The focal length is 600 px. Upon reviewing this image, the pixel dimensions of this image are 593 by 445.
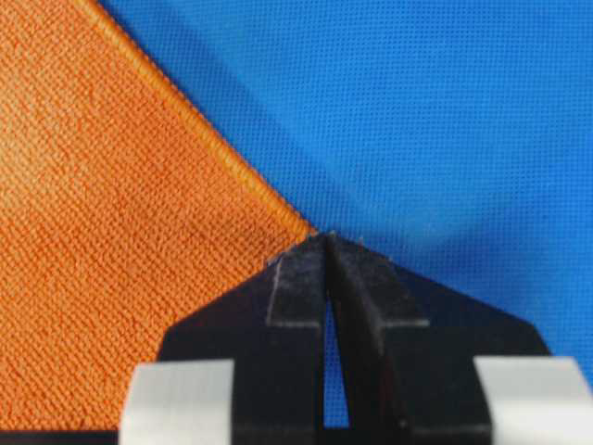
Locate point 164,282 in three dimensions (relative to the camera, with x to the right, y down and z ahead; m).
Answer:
(-0.034, 0.014, 0.160)

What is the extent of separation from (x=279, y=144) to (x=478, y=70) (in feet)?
0.170

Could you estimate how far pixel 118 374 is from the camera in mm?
159

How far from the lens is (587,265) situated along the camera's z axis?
5.50 inches

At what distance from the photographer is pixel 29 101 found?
0.154 m

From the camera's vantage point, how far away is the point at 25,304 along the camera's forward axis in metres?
0.157

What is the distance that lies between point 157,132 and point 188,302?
0.154 feet

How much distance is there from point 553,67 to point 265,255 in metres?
0.086

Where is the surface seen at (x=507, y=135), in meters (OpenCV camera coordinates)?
(0.052, -0.023, 0.145)

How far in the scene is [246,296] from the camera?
0.104 metres

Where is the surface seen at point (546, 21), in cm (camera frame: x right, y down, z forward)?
(6.2, -5.1, 14.7)

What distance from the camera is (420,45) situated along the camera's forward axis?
148 millimetres

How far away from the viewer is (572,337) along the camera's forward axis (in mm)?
138

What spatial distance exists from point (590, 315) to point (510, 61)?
0.207 feet

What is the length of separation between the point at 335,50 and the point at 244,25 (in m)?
0.024

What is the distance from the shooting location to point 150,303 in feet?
0.524

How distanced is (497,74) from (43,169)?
118 mm

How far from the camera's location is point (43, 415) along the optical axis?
15.8 centimetres
